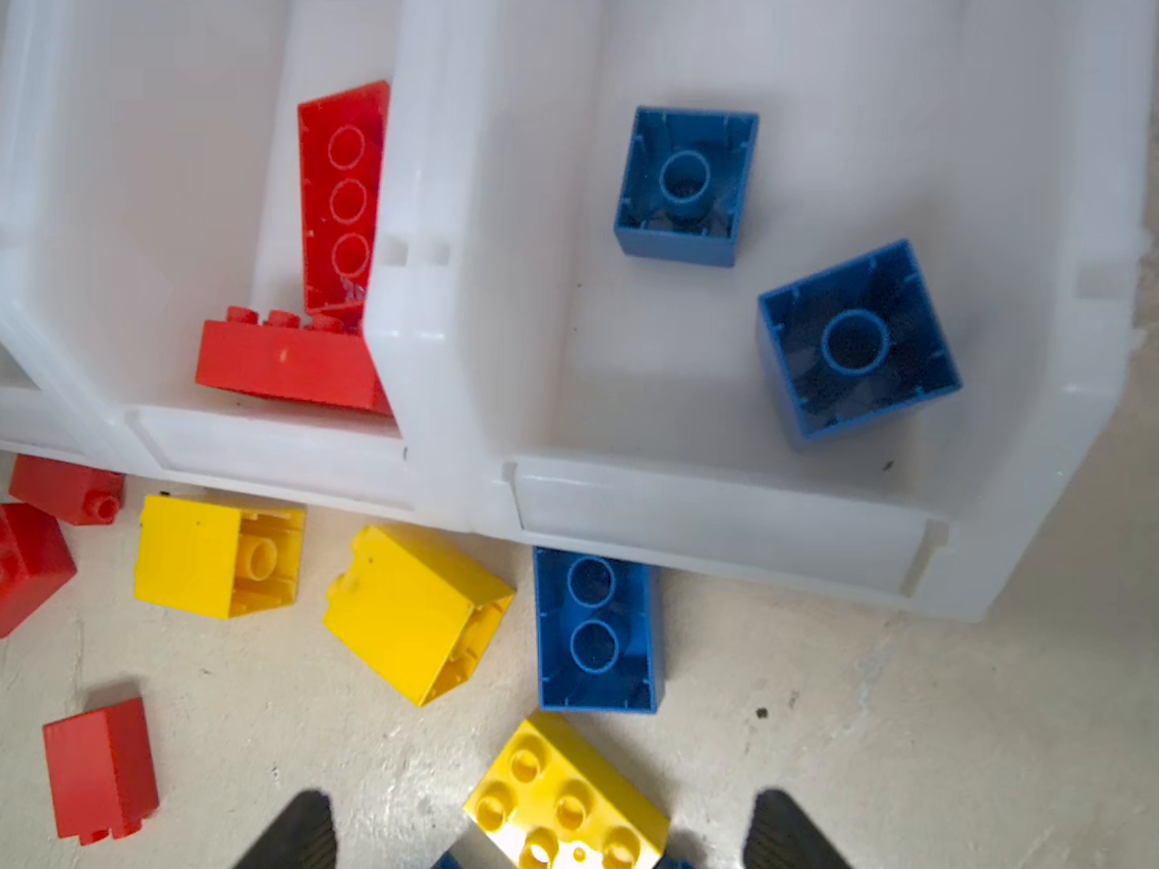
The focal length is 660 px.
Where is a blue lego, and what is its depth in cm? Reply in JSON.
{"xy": [692, 151], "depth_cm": 18.5}
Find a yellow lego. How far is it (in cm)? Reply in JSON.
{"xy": [562, 814], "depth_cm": 18.0}
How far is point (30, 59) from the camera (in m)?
0.175
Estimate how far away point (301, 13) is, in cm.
24.1
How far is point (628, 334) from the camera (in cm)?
19.8
